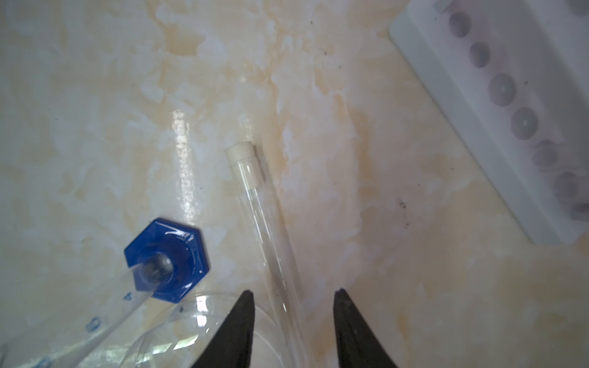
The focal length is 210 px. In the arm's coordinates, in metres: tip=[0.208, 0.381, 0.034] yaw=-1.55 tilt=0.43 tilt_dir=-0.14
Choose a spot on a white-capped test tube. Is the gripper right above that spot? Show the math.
White-capped test tube: pixel (268, 216)
Spot straight below the gripper: (287, 274)
Error right in the image ≈ -0.011 m
Error up in the image ≈ 0.031 m
Image right, in the arm's axes = (cos(yaw), sin(yaw)) = (cos(-1.55), sin(-1.55)) = (0.021, -1.000)
Image up, in the arm's axes = (-sin(yaw), cos(yaw)) = (1.000, 0.021)
Move = error right × image right + error up × image up = -0.011 × (0.021, -1.000) + 0.031 × (1.000, 0.021) = (0.031, 0.012) m
Goal = tip + move = (0.208, 0.381) + (0.031, 0.012) = (0.239, 0.393) m
Length of the move = √(0.031² + 0.012²) = 0.033 m
Lined up (within 0.02 m)? 0.033 ≥ 0.02, so no
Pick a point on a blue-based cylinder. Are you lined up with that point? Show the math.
Blue-based cylinder: pixel (170, 255)
Spot straight below the gripper: (287, 274)
Error right in the image ≈ -0.061 m
Error up in the image ≈ 0.016 m
Image right, in the arm's axes = (cos(yaw), sin(yaw)) = (cos(-1.55), sin(-1.55)) = (0.021, -1.000)
Image up, in the arm's axes = (-sin(yaw), cos(yaw)) = (1.000, 0.021)
Move = error right × image right + error up × image up = -0.061 × (0.021, -1.000) + 0.016 × (1.000, 0.021) = (0.015, 0.061) m
Goal = tip + move = (0.208, 0.381) + (0.015, 0.061) = (0.223, 0.442) m
Length of the move = √(0.015² + 0.061²) = 0.063 m
Lined up (within 0.02 m)? 0.063 ≥ 0.02, so no
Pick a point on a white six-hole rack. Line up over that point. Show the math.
White six-hole rack: pixel (497, 95)
Spot straight below the gripper: (287, 274)
Error right in the image ≈ 0.104 m
Error up in the image ≈ 0.091 m
Image right, in the arm's axes = (cos(yaw), sin(yaw)) = (cos(-1.55), sin(-1.55)) = (0.021, -1.000)
Image up, in the arm's axes = (-sin(yaw), cos(yaw)) = (1.000, 0.021)
Move = error right × image right + error up × image up = 0.104 × (0.021, -1.000) + 0.091 × (1.000, 0.021) = (0.093, -0.102) m
Goal = tip + move = (0.208, 0.381) + (0.093, -0.102) = (0.301, 0.279) m
Length of the move = √(0.093² + (-0.102)²) = 0.138 m
Already lined up (within 0.02 m)? 0.138 ≥ 0.02, so no
